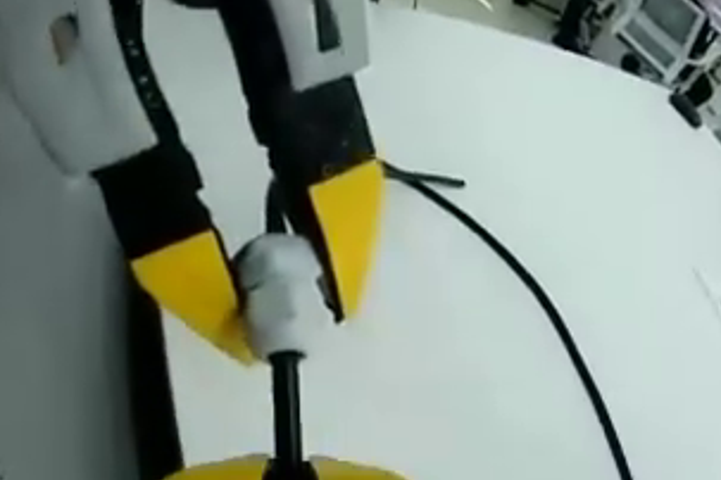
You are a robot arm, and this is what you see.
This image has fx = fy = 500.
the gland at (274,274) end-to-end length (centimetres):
2.8
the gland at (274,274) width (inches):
0.7
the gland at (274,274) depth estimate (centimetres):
11.5
